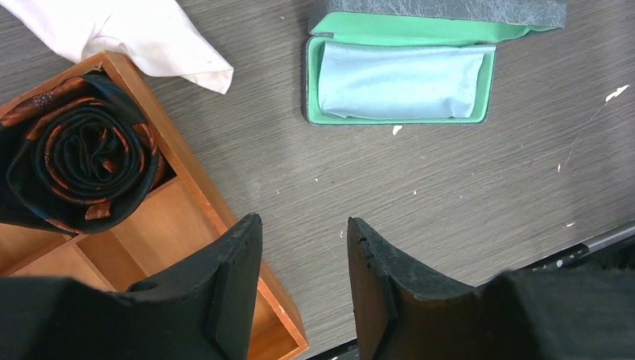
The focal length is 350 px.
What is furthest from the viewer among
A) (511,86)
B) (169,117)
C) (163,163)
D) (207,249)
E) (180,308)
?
(511,86)

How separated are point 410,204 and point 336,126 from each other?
0.105m

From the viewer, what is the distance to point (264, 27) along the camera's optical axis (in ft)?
0.859

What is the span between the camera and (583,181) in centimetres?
36.8

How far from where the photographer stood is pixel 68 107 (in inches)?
7.65

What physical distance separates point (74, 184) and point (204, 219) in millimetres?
96

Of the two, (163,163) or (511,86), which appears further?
(511,86)

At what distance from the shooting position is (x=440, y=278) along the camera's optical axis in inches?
3.24

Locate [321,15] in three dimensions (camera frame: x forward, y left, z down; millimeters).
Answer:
(212, -2, -101)

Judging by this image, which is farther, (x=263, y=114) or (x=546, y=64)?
(x=546, y=64)

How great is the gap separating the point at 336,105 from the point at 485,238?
210 mm

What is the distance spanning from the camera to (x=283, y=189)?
0.297m

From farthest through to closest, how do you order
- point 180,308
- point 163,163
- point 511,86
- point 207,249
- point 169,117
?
point 511,86
point 169,117
point 163,163
point 207,249
point 180,308

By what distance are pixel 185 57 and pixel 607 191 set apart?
0.439 metres

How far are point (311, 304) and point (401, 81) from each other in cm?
21.7

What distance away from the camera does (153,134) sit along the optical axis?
0.200 meters

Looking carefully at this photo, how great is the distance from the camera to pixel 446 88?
30.1 cm

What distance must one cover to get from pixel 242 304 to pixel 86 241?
18.9cm

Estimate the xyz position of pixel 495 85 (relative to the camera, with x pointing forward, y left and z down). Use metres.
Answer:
(0.318, -0.161, -0.085)

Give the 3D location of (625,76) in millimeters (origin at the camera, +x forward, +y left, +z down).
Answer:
(347, -303, -101)

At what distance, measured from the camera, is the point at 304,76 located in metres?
0.277

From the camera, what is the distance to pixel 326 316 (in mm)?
339
